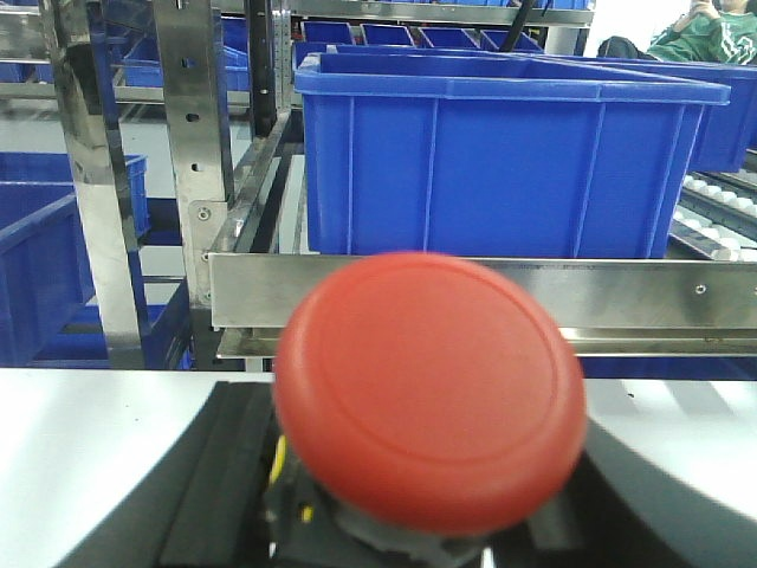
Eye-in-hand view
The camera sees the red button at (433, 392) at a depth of 78 millimetres.
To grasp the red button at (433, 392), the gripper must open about 44 millimetres.
